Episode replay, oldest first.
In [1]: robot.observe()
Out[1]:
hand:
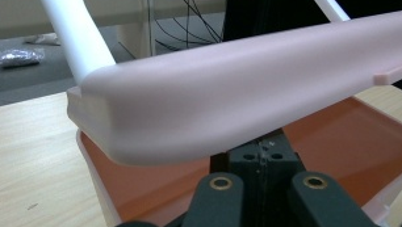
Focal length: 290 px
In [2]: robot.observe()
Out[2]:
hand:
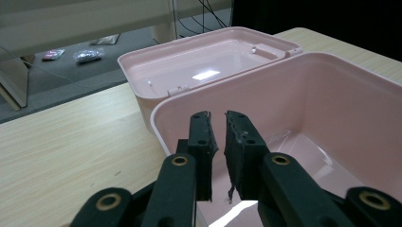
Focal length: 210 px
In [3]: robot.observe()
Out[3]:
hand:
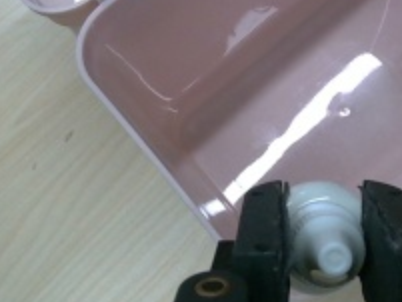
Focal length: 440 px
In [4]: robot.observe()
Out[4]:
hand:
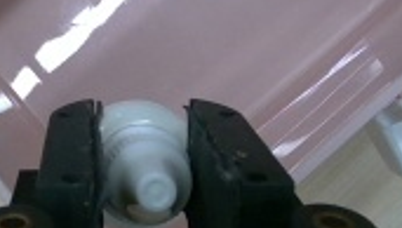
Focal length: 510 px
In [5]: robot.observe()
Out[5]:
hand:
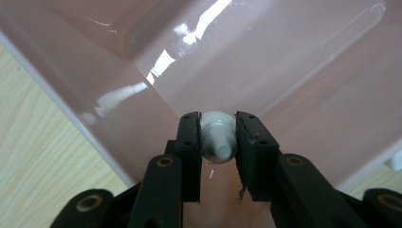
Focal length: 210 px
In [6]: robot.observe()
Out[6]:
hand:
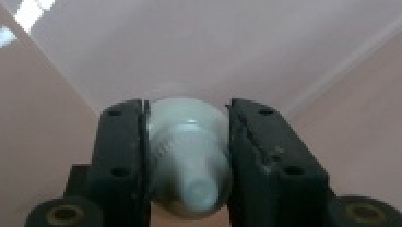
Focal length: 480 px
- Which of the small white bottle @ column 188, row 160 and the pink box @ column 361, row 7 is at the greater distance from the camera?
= pink box
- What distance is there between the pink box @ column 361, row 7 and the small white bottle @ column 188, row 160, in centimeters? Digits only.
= 12.9
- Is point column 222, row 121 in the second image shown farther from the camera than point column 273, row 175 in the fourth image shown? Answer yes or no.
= yes
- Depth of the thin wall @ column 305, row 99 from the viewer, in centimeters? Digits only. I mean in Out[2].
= 27.8
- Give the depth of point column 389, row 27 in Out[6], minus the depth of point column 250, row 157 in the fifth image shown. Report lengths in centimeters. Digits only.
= 11.9
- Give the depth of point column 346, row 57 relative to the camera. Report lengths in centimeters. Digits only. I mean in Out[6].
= 19.2
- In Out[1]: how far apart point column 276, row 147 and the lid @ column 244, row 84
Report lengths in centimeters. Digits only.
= 2.1
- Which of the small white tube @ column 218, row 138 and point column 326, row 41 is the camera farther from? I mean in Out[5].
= point column 326, row 41
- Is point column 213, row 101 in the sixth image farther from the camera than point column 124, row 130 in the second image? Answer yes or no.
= no
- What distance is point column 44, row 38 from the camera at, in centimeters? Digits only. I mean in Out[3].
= 37.0
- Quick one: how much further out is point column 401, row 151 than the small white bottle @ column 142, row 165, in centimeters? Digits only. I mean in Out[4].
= 6.4
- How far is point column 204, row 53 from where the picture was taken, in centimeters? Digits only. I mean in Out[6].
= 18.6
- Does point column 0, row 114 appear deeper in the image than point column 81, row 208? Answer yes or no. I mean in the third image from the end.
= yes
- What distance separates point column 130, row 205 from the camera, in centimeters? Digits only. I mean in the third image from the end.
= 8.9
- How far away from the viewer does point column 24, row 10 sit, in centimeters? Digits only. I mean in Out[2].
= 111.1
